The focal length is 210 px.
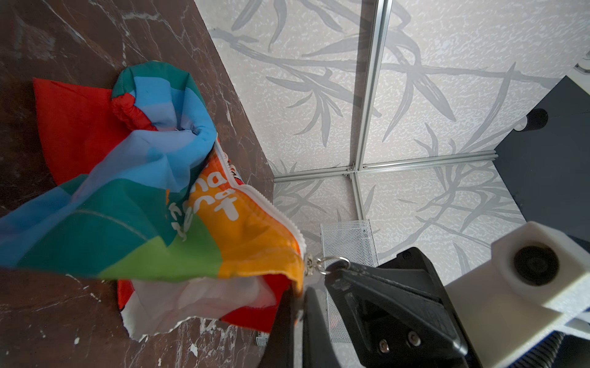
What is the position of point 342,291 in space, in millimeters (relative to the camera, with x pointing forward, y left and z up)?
(127, -30, -62)

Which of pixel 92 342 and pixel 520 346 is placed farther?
pixel 92 342

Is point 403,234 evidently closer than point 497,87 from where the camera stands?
No

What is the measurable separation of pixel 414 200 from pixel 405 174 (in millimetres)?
117

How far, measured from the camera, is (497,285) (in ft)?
0.427

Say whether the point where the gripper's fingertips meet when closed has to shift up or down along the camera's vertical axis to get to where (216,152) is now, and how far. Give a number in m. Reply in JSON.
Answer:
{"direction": "up", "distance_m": 0.084}

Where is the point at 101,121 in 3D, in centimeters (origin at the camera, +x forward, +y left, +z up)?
(21.0, 19.5, 5.9)

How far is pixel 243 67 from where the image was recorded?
570 mm

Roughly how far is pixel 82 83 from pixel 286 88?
1.631 feet

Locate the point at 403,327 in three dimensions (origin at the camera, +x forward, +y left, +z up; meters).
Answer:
(0.135, -0.072, -0.089)

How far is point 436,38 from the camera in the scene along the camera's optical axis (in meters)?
0.517

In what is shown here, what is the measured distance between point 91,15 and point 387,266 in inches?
14.99

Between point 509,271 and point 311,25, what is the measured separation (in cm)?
55.3

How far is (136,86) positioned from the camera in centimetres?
23.5

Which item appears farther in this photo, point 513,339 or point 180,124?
point 180,124

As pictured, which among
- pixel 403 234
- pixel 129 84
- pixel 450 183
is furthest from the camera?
pixel 450 183

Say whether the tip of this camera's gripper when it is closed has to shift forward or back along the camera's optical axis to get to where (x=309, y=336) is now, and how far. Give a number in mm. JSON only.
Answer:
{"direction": "back", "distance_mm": 29}

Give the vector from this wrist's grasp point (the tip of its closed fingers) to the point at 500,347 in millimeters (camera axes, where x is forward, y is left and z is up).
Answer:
(27, -122, -39)

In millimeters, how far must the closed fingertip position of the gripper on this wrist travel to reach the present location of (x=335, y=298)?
51

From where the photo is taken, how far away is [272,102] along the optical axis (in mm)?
669

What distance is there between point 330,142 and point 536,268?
2.448 feet

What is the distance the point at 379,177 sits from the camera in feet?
3.064

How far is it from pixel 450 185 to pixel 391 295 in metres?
0.949

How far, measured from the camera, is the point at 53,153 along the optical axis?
0.174m

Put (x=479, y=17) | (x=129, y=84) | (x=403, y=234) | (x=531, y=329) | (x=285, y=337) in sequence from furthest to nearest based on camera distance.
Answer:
(x=403, y=234) → (x=479, y=17) → (x=129, y=84) → (x=531, y=329) → (x=285, y=337)

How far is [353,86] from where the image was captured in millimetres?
624

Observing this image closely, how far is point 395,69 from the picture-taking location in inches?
23.04
